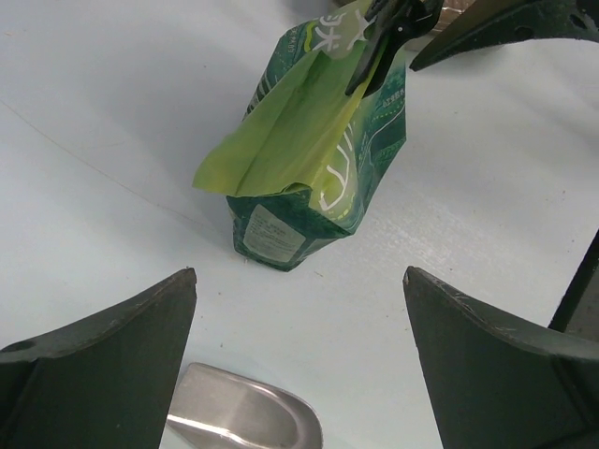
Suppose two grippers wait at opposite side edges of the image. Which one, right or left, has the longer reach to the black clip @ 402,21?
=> left
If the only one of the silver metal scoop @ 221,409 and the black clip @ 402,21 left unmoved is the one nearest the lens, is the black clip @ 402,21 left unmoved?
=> yes
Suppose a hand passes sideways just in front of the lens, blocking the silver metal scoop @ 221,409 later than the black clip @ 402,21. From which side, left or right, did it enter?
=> right
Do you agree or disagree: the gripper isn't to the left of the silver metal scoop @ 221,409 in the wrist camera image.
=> agree
